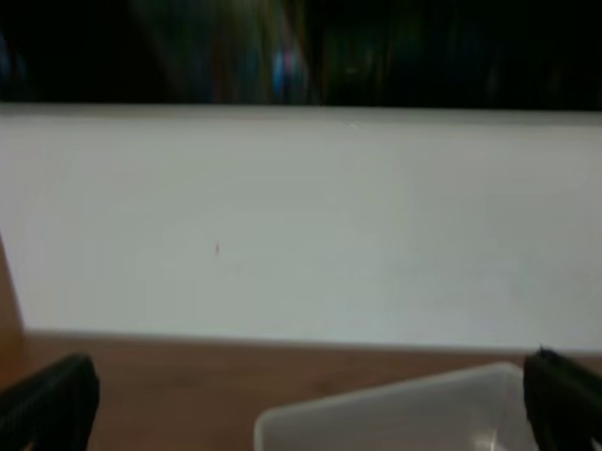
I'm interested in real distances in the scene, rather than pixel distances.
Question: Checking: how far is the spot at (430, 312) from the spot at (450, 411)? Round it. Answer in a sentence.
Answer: From the spot at (430, 312) to the spot at (450, 411) it is 0.19 m.

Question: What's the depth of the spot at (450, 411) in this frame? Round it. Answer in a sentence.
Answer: Measured from the camera, the spot at (450, 411) is 0.47 m away.

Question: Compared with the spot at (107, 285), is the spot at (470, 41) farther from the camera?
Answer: No.

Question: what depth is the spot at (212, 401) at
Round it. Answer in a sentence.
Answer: Looking through the camera, the spot at (212, 401) is about 0.56 m away.

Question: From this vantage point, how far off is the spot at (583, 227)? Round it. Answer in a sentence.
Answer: The range from the camera to the spot at (583, 227) is 0.56 m.

